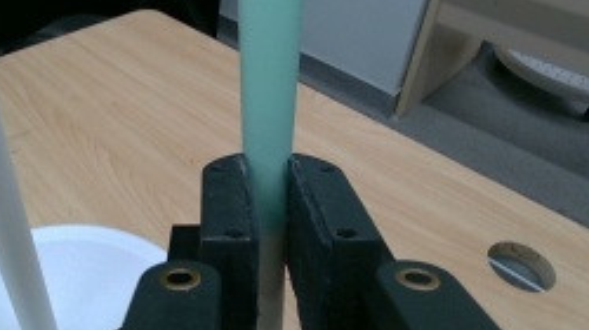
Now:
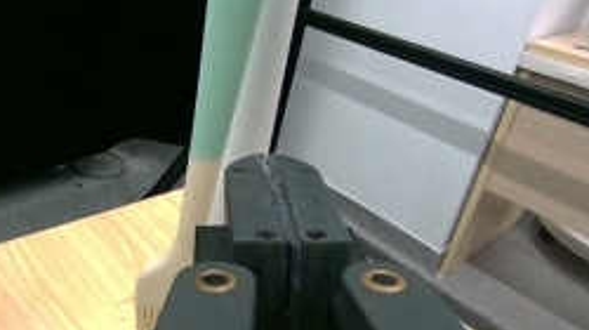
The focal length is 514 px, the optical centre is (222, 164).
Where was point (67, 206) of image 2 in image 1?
hidden
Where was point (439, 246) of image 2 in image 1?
[392, 88]
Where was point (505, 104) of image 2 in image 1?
out of view
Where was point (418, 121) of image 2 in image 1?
out of view
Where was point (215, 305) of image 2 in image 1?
on the gripper
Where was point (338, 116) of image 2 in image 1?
out of view
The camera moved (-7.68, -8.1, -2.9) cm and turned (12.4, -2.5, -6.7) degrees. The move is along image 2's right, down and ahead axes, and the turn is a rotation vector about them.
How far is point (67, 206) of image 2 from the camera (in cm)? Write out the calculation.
Match in image 1: hidden, so can't triangulate
Estimated depth ≈ 168.9 cm
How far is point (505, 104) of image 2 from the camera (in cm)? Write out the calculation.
Match in image 1: out of view, so can't triangulate
Estimated depth ≈ 133.0 cm
